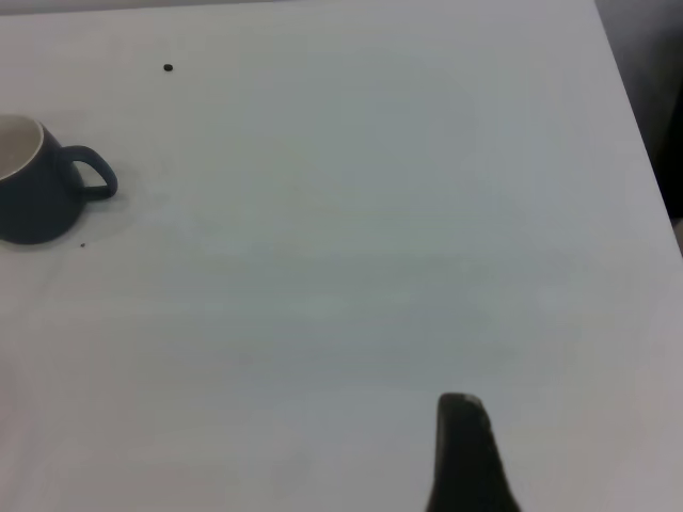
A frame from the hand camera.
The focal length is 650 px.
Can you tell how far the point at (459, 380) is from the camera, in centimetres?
Estimated at 49.0 centimetres.
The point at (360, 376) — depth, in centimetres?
I'd estimate 49.6 centimetres.
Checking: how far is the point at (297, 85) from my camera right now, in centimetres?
Estimated at 66.8 centimetres.
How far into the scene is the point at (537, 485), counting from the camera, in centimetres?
Around 44.6 centimetres.
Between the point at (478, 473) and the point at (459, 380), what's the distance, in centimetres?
Around 40.5 centimetres.
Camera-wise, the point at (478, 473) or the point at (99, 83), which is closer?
Pretty sure it's the point at (478, 473).
